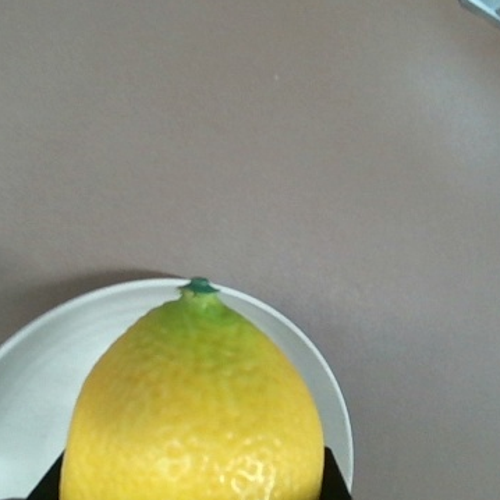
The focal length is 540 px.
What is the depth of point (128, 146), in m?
0.250
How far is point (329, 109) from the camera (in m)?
0.284
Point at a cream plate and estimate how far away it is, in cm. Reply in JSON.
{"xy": [3, 432], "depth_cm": 22.9}
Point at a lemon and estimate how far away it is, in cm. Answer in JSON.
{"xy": [195, 446], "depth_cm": 10.0}
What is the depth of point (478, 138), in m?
0.320
